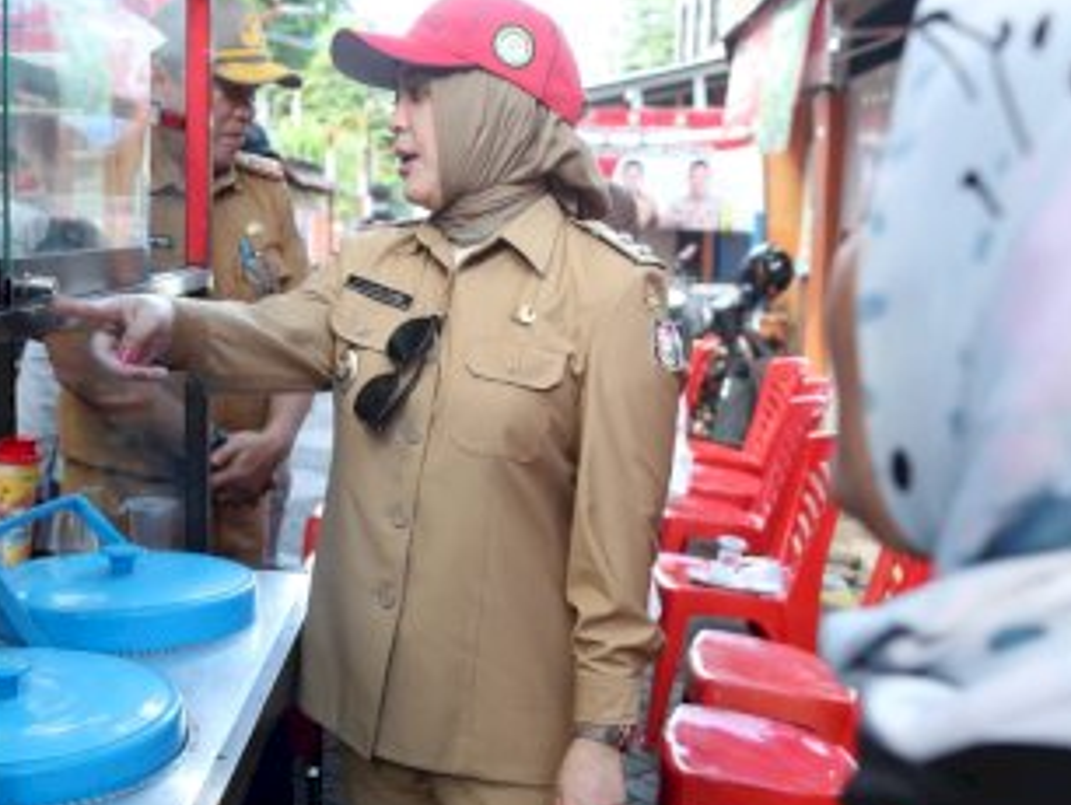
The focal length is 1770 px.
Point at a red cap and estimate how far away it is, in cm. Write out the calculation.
Location: (474, 47)
Opposite edges: (334, 40), (575, 57)
Apparent size = sqrt((575 - 334)^2 + (57 - 40)^2) = 242 px
True size ≈ 27.8 cm
Distance = focal length * true size / apparent size = 1770 * 27.8 / 242 = 203.3 cm
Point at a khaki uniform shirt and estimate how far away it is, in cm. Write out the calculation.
Location: (474, 488)
Opposite edges: (432, 229), (495, 775)
Apparent size = sqrt((495 - 432)^2 + (775 - 229)^2) = 550 px
True size ≈ 63.3 cm
Distance = focal length * true size / apparent size = 1770 * 63.3 / 550 = 203.7 cm
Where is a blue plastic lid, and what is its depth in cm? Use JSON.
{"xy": [22, 726], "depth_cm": 166.5}
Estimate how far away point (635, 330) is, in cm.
197.7
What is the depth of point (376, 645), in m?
2.065
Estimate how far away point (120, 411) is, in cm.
265.2
